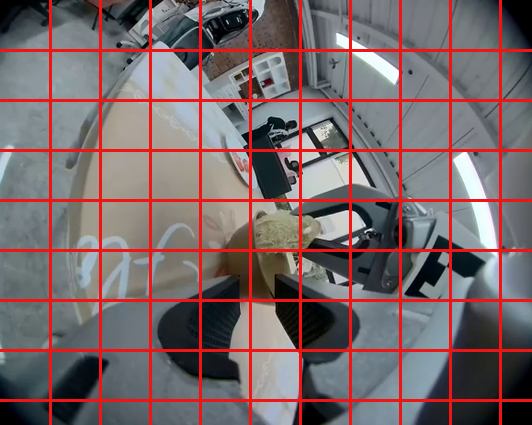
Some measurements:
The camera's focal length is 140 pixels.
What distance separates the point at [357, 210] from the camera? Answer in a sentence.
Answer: It's 13 centimeters away.
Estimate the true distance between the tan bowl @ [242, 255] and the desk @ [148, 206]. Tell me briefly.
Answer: approx 9 centimeters
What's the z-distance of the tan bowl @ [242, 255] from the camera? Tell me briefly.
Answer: Roughly 12 centimeters from the viewpoint.
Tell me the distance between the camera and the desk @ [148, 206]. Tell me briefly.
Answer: Roughly 8 centimeters.
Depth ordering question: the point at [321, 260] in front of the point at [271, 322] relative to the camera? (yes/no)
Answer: yes
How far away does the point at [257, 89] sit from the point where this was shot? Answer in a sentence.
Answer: I'd estimate 255 centimeters.
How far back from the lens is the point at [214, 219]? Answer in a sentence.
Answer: The camera is 15 centimeters from the point at [214, 219].
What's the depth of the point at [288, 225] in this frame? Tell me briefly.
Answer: Depth: 13 centimeters.
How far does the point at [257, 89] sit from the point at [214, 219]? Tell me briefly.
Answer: About 373 centimeters.
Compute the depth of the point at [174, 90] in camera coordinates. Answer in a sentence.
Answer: The point at [174, 90] sits about 14 centimeters away.
